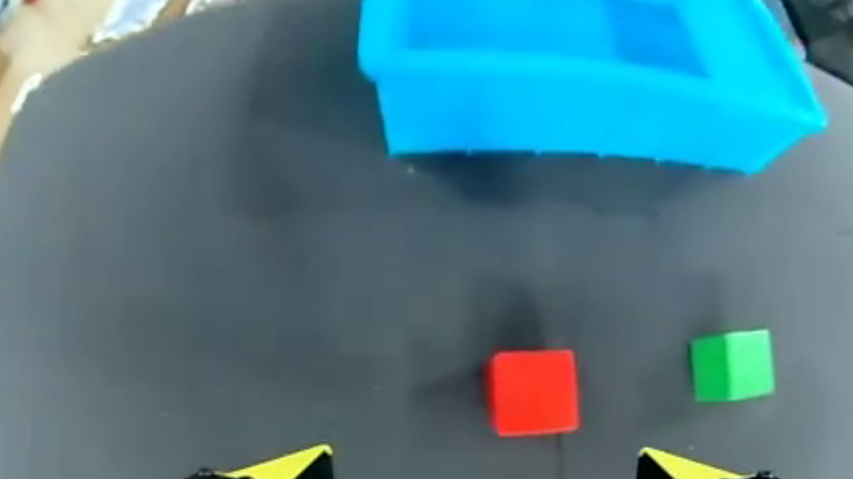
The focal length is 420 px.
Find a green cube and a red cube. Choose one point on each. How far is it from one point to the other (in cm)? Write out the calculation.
Green cube: at (731, 365), depth ≈ 15.8 cm
Red cube: at (534, 389), depth ≈ 14.6 cm
Gap in the image plane ≈ 9.1 cm
Depth gap = 15.8 − 14.6 = 1.2 cm
Distance = √(gap in the image plane² + depth gap²) = √(9.1² + 1.2²) = 9.2 cm
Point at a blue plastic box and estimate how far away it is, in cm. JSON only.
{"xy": [576, 42], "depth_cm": 21.9}
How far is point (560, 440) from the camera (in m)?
0.17
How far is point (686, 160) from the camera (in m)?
0.21
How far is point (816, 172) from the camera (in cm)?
23.2
